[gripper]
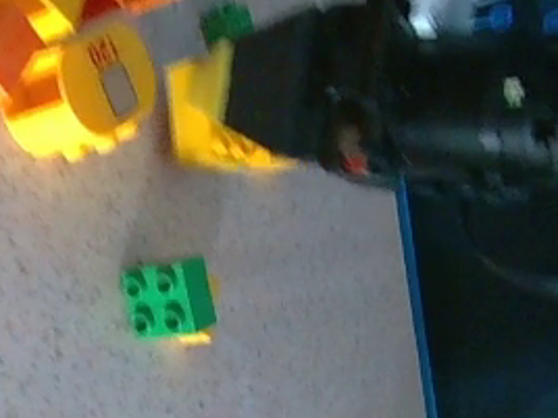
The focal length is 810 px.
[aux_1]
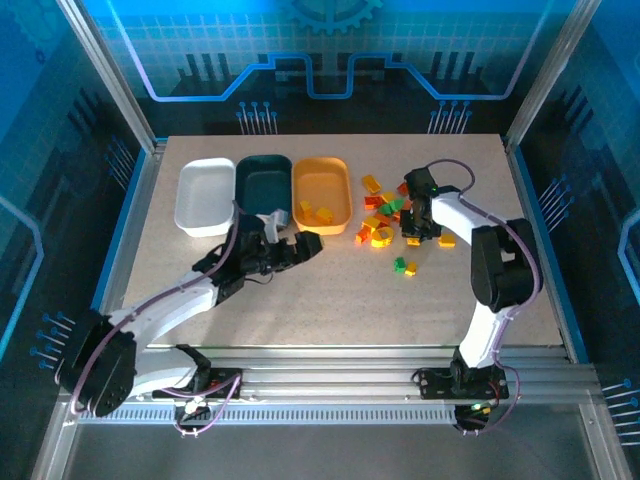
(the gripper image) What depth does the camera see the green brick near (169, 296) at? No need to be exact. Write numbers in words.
Thirty-four centimetres
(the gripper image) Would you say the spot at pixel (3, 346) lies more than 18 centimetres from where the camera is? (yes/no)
Yes
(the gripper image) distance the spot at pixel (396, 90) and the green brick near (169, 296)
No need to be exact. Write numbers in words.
Twelve centimetres
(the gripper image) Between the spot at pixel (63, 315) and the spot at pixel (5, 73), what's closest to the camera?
The spot at pixel (5, 73)
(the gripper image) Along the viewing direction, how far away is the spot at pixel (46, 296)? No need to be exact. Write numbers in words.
Thirty centimetres
